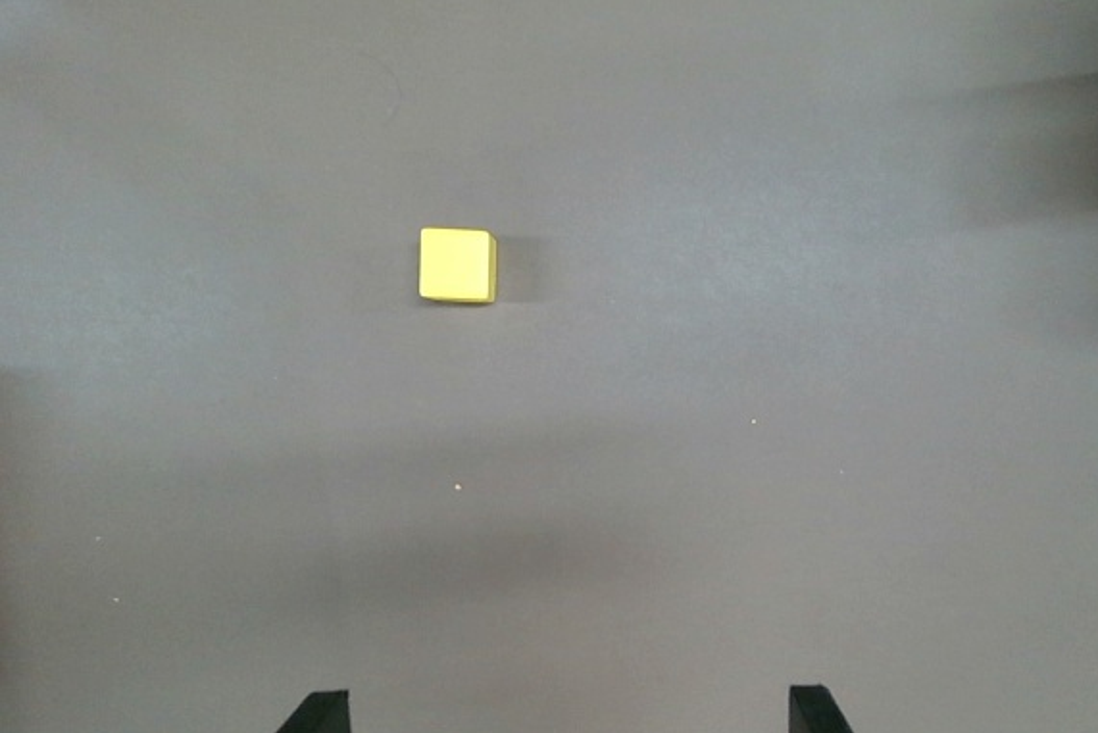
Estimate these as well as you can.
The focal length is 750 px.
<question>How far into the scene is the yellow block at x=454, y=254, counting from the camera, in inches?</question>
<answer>Its depth is about 21.2 inches.</answer>
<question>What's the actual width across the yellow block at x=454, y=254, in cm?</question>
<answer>roughly 5.3 centimetres</answer>
